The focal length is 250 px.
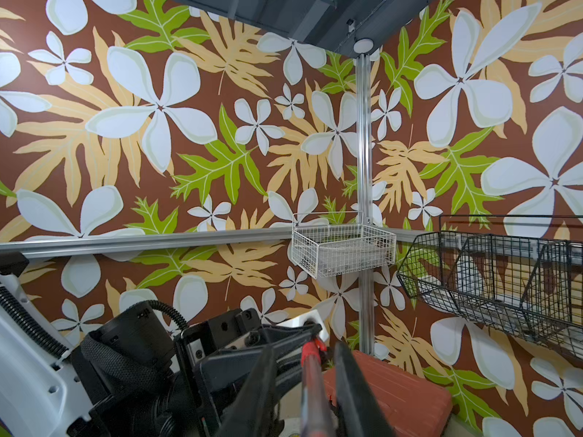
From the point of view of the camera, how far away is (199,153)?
1.994 ft

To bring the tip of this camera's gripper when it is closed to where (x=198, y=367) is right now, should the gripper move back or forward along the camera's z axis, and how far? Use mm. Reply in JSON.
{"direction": "forward", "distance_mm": 76}

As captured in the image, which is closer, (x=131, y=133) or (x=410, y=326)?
(x=131, y=133)

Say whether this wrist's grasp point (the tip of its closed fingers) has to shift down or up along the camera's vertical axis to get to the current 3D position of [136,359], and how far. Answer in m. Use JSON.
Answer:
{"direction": "down", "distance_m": 0.062}

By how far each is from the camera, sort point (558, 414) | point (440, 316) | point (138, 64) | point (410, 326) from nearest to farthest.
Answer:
1. point (558, 414)
2. point (138, 64)
3. point (440, 316)
4. point (410, 326)

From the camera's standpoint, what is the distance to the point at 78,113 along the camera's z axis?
511 millimetres

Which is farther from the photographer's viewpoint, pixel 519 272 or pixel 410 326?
pixel 410 326

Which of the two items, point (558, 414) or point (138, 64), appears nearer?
point (558, 414)

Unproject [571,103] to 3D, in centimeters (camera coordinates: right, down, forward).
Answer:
(45.0, -17.1, 37.3)

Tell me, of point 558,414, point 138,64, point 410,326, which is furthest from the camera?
point 410,326

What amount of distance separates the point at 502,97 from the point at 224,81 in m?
0.610

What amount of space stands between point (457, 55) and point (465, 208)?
32.0 centimetres

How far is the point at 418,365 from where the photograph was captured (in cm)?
67.5

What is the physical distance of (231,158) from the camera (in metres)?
0.640

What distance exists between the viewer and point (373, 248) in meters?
0.650

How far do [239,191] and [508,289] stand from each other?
0.623 metres

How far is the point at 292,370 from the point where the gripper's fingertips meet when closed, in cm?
7.6

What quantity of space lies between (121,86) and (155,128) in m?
0.094

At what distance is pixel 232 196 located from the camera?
64.4 cm

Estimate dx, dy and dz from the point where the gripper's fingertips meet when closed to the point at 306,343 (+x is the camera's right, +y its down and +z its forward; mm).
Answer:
(5, 23, 60)

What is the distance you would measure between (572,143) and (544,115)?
0.204 feet

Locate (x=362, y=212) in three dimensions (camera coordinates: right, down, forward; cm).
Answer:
(23.9, -1.9, 81.3)

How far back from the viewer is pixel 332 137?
2.531ft

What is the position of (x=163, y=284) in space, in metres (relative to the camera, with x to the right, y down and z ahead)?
(-0.299, 0.145, 0.592)

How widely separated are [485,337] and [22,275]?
3.096 feet

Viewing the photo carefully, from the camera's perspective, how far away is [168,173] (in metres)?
0.581

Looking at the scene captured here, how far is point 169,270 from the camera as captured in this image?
23.47 inches
